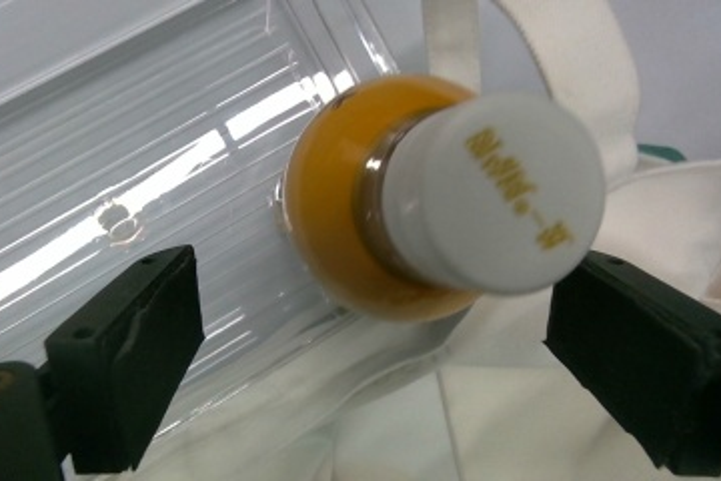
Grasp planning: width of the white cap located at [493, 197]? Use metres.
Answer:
0.03 metres
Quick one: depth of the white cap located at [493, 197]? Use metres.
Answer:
0.06 metres
